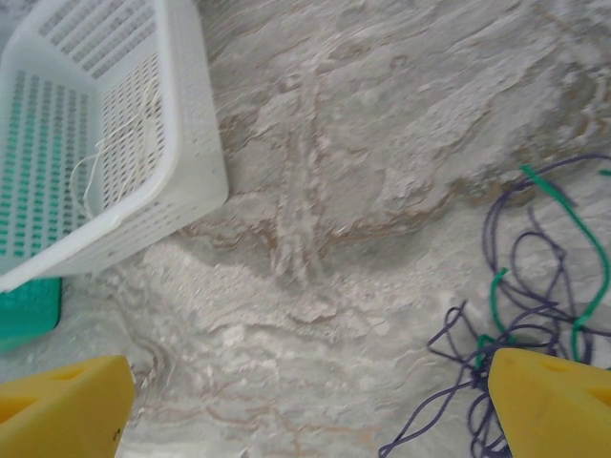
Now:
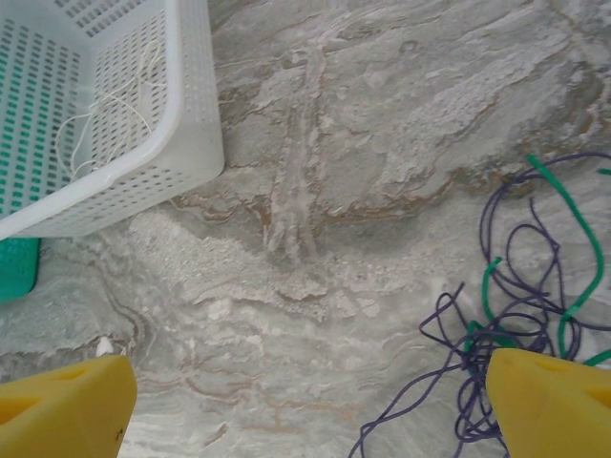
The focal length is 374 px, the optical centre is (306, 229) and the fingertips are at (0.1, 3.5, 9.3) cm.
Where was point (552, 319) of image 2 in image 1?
[564, 329]
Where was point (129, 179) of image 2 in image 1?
[137, 216]
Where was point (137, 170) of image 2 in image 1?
[144, 207]
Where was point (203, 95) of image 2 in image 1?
[203, 126]
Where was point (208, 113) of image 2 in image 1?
[209, 143]
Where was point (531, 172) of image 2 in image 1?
[529, 179]
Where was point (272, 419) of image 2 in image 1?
[292, 444]
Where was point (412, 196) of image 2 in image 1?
[414, 210]
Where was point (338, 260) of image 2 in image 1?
[345, 280]
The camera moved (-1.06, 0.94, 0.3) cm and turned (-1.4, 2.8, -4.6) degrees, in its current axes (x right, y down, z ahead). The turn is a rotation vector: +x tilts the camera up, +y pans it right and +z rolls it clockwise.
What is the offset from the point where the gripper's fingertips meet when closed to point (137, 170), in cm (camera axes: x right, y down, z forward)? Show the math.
Match in image 1: (144, 207)
Lens distortion: small
With the camera's turn undone = (144, 207) rotated by (1.4, -2.8, 4.6) degrees = (124, 183)
Shift in x = 124 - 137 = -13 px
Pixels from centre = 124 - 306 = -182 px
Depth = (focal length · move right - pixels from centre · move ahead) / shift = (374 · (-1.06) - (-182) · 0.3) / (-13) = (-396.44 - (-54.6)) / (-13) = -341.84 / (-13) = 26.3 cm
Right of the camera = (x - centre x) · depth / focal length = (137 - 306) · 26.3 / 374 = -11.9 cm
Down from the camera = (y - centre y) · depth / focal length = (170 - 229) · 26.3 / 374 = -4.1 cm
From the fingertips = (right, down, depth) - fingertips = (-11.9, -4.1, 26.3) - (0.1, 3.5, 9.3) = (-12.0, -7.6, 17.0) cm
Between the fingers? no
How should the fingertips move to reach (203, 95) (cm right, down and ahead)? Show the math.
Match in image 1: (203, 126)
Lens distortion: small
With the camera's turn undone = (203, 126) rotated by (1.4, -2.8, 4.6) degrees = (191, 106)
Shift in x = 191 - 203 = -12 px
Pixels from centre = 191 - 306 = -115 px
Depth = (focal length · move right - pixels from centre · move ahead) / shift = (374 · (-1.06) - (-115) · 0.3) / (-12) = (-396.44 - (-34.5)) / (-12) = -361.94 / (-12) = 30.2 cm
Right of the camera = (x - centre x) · depth / focal length = (203 - 306) · 30.2 / 374 = -8.3 cm
Down from the camera = (y - centre y) · depth / focal length = (95 - 229) · 30.2 / 374 = -10.8 cm
From the fingertips = (right, down, depth) - fingertips = (-8.3, -10.8, 30.2) - (0.1, 3.5, 9.3) = (-8.4, -14.3, 20.9) cm
Between the fingers? no
